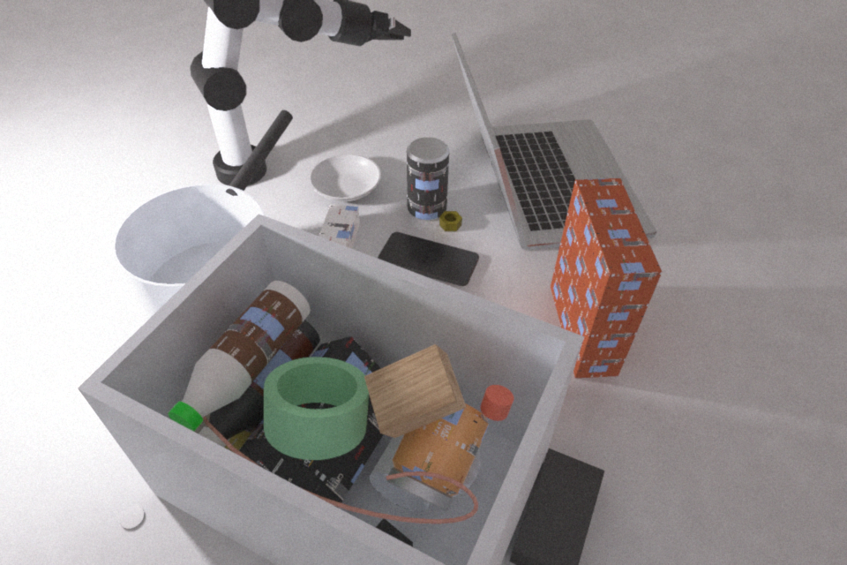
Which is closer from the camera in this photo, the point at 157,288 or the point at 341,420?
the point at 341,420

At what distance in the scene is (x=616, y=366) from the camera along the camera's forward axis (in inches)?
31.69

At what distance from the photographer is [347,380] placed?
62.7cm

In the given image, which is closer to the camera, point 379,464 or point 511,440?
point 379,464

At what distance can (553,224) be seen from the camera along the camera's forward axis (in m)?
1.002

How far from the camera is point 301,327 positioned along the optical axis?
0.714 meters

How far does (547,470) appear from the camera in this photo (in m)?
0.695

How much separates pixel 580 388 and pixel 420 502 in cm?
26.1

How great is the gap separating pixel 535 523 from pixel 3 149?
113.2 centimetres

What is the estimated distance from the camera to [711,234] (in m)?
1.008

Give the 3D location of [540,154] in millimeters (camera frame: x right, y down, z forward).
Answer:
(212, -232, 1129)

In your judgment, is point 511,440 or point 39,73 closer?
point 511,440

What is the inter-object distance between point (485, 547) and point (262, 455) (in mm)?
257

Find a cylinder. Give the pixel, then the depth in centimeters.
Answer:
(497, 403), 60.8 centimeters

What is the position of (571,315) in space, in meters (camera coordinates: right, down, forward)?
(0.195, 0.044, 0.824)

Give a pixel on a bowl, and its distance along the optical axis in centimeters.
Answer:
[345, 177], 109.5 centimeters

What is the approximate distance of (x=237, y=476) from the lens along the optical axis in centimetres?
49.6

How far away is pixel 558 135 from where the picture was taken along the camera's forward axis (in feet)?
3.840

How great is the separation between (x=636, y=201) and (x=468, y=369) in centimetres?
52.0
